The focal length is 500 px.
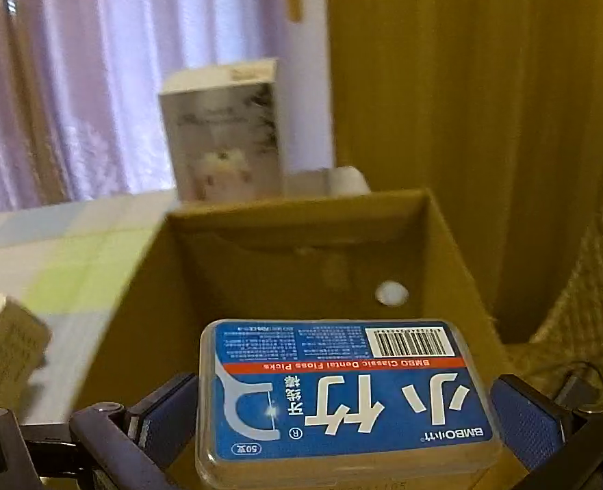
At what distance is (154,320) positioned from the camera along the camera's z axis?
0.35 meters

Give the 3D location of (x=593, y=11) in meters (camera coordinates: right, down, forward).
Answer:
(0.449, -0.374, 0.651)

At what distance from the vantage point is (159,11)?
4.174 feet

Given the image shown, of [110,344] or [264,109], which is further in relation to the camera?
[264,109]

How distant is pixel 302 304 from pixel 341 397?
329 mm

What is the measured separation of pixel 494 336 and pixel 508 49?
0.59 m

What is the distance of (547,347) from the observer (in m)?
0.84

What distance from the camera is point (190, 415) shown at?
11.5cm

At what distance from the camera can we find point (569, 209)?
0.83m

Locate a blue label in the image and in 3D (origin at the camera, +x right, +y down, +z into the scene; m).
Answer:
(350, 394), at (0.011, 0.033, 0.110)

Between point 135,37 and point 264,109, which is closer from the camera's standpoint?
point 264,109

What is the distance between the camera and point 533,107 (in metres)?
0.72

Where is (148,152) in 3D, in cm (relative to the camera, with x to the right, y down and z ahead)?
(-45.3, -27.2, 145.6)

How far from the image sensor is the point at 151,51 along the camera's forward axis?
4.336 feet

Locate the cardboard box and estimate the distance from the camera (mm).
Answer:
(295, 257), 413 mm

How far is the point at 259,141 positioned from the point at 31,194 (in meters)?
1.16

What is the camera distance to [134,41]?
4.277 feet

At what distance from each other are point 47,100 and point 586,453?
4.923 feet

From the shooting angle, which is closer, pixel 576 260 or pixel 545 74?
pixel 545 74
